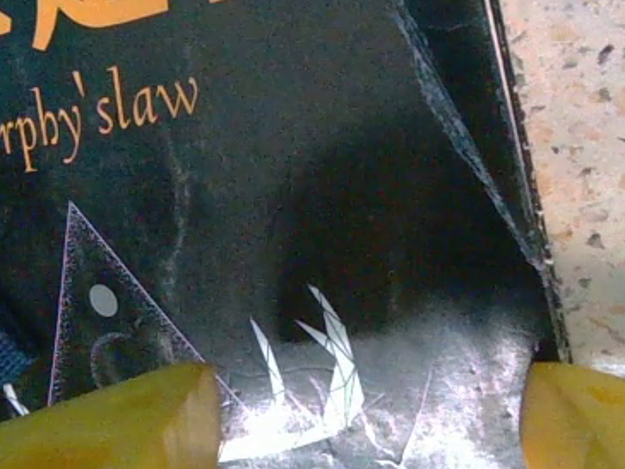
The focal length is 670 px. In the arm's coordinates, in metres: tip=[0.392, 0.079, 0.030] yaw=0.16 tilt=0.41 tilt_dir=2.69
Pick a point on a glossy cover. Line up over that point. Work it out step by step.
Glossy cover: at (156, 40)
Going straight down, the gripper lands at: (387, 370)
Gap right in the image ≈ -0.034 m
Gap up in the image ≈ 0.048 m
Image right, in the arm's axes = (cos(yaw), sin(yaw)) = (cos(0.16), sin(0.16)) = (0.987, 0.159)
Image up, in the arm's axes = (-sin(yaw), cos(yaw)) = (-0.159, 0.987)
Move = gap right * image right + gap up * image up = -0.034 * (0.987, 0.159) + 0.048 * (-0.159, 0.987) = (-0.041, 0.042) m
Goal = tip + move = (0.392, 0.079) + (-0.041, 0.042) = (0.351, 0.121) m
Length of the move = sqrt((-0.041)^2 + 0.042^2) = 0.059 m
Lined up to begin with (within 0.02 m)? 0.059 >= 0.02, so no
